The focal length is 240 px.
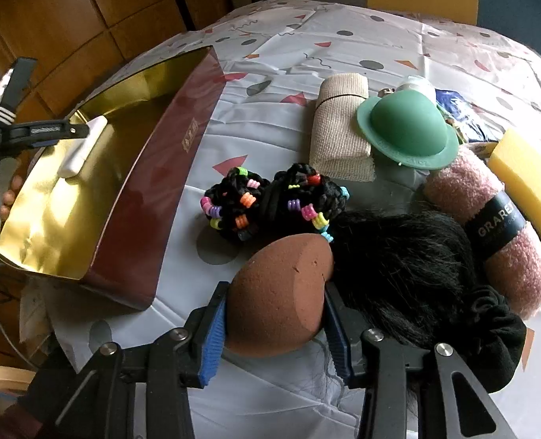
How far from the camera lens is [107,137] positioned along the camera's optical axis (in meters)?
0.267

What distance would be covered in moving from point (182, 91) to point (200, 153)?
0.056 m

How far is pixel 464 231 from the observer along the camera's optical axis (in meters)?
0.110

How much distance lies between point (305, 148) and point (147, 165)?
0.113 metres

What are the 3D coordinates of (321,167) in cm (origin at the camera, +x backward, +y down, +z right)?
(-15.2, -3.4, 3.3)

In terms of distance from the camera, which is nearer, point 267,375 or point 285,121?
point 267,375

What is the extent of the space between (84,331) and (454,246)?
9.97 inches

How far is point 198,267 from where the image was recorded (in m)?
0.142

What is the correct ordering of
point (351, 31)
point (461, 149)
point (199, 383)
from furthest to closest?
point (351, 31) → point (461, 149) → point (199, 383)

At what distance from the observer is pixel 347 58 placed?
0.837ft

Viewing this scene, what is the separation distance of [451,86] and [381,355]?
0.316 meters

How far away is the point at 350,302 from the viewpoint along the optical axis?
0.105m

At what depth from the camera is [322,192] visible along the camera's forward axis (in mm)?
114

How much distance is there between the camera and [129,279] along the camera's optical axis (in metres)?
0.115

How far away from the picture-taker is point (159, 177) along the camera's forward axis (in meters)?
0.145

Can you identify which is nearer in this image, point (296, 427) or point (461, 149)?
point (296, 427)

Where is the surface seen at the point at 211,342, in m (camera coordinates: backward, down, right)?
(-0.077, 0.044, -0.021)

